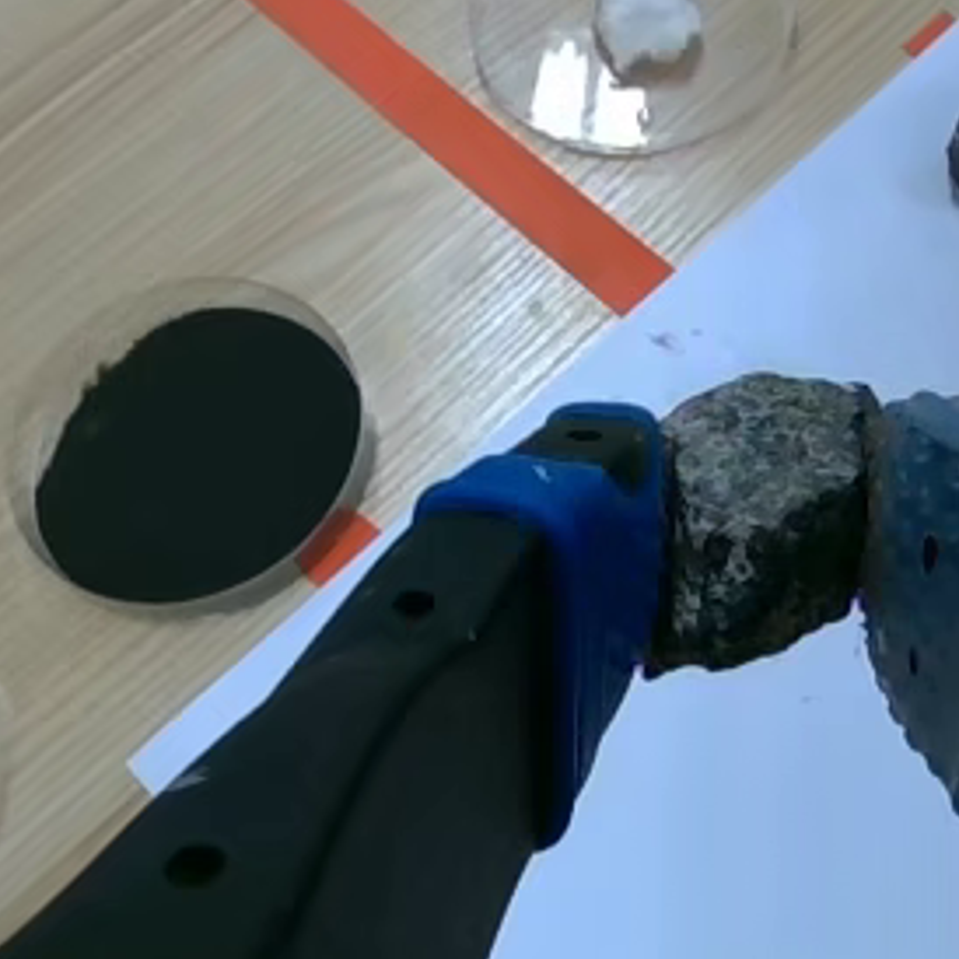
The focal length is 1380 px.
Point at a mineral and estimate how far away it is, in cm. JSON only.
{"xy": [754, 488], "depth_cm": 13.4}
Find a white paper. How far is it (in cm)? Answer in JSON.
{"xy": [810, 950], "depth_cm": 28.6}
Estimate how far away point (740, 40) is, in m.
0.389
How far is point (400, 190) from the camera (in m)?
0.373
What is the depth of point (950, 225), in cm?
35.9
